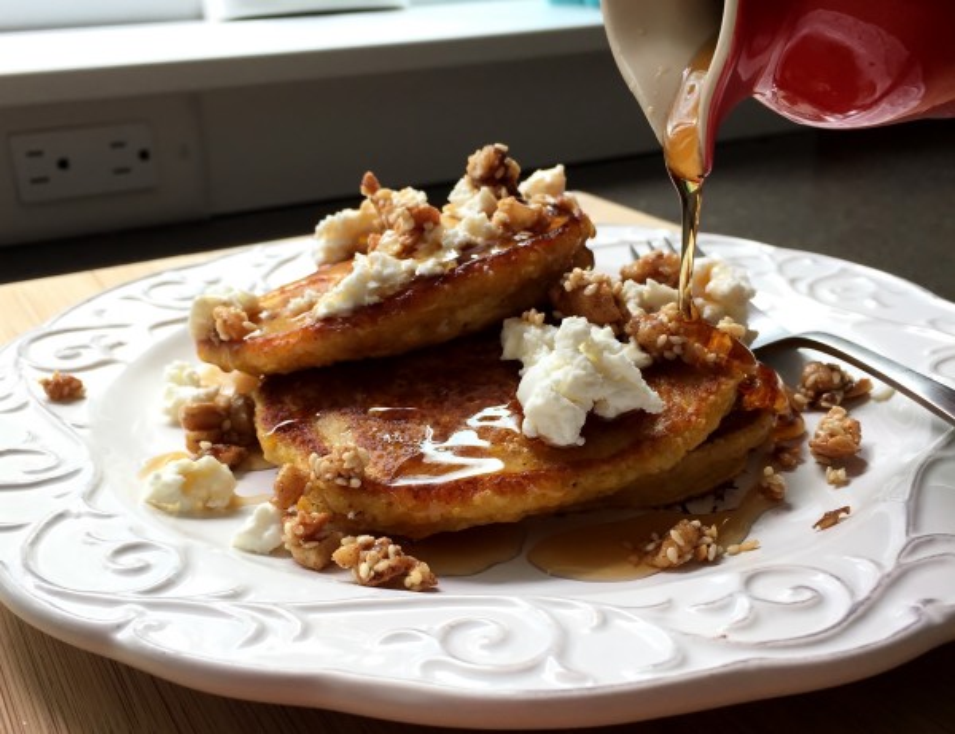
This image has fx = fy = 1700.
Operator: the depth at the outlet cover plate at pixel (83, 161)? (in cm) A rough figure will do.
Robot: 131 centimetres.
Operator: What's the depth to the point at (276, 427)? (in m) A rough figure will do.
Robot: 0.69 metres.
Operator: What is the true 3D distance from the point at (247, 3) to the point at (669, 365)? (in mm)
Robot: I'd say 907 millimetres.
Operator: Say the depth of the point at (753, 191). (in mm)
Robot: Roughly 1557 millimetres from the viewpoint.
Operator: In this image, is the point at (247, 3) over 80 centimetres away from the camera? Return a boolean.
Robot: True
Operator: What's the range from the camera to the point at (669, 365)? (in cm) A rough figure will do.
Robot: Roughly 69 centimetres from the viewpoint.
